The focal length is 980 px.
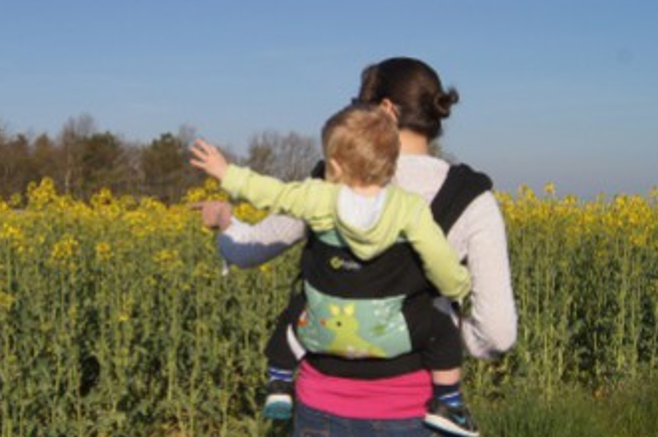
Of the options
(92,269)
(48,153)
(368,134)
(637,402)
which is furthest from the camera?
(48,153)

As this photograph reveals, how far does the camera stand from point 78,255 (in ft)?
30.4

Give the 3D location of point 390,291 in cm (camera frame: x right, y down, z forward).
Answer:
(17, 21, 289)

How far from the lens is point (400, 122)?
297cm

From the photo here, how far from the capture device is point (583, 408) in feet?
21.6

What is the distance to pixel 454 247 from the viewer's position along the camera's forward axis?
9.77 feet

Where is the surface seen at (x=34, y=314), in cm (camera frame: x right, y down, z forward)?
(-215, 71, 697)

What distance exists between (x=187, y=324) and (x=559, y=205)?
22.6 feet

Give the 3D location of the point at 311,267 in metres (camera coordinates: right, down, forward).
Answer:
(-0.06, 0.15, 2.99)

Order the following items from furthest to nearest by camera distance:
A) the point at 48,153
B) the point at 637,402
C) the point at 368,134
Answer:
the point at 48,153, the point at 637,402, the point at 368,134

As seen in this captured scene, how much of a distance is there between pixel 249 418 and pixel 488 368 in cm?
275

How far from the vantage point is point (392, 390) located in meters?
2.93

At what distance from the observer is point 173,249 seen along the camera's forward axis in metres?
9.33

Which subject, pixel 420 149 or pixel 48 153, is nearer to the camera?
pixel 420 149

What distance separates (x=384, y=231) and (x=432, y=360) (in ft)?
1.47

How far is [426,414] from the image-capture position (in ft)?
9.70

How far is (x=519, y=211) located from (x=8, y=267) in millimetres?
8205

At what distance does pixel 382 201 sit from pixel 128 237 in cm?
750

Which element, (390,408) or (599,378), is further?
(599,378)

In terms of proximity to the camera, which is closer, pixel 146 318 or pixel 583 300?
pixel 146 318

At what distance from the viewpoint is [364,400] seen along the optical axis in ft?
9.63

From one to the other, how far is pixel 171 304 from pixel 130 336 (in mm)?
723

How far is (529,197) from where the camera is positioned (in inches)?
578
